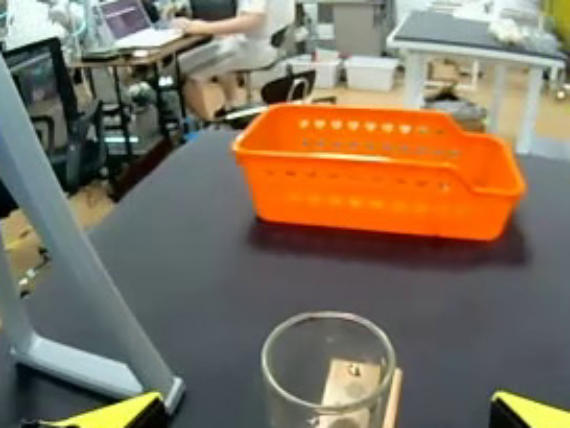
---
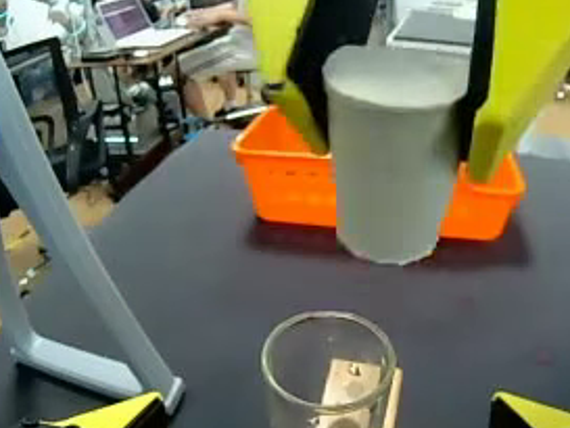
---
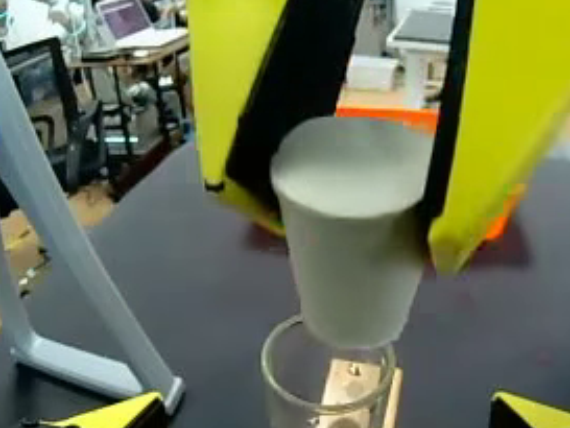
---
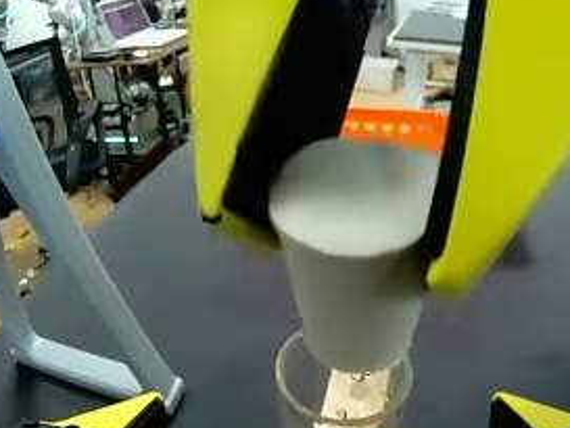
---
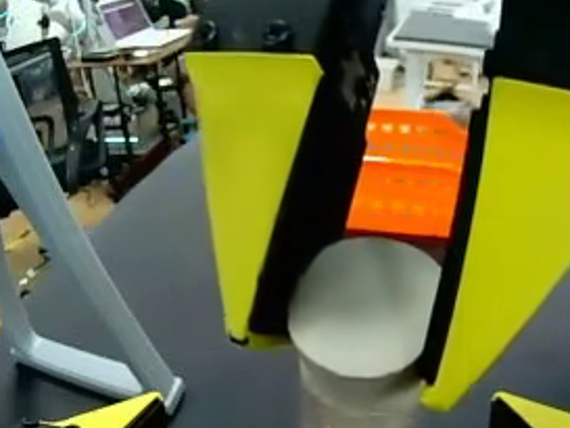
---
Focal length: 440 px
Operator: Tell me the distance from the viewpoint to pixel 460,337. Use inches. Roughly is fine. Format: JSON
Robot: {"value_in": 3}
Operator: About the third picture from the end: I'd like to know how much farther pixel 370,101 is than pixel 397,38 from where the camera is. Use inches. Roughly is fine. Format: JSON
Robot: {"value_in": 66}
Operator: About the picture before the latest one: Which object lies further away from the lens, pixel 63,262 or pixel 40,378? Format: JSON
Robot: {"value": "pixel 40,378"}
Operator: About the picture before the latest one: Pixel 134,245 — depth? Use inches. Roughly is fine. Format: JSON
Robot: {"value_in": 18}
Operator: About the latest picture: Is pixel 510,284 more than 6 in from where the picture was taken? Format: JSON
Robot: {"value": false}
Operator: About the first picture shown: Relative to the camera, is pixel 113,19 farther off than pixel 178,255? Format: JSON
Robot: {"value": true}
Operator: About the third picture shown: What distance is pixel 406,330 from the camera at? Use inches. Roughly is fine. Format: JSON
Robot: {"value_in": 13}
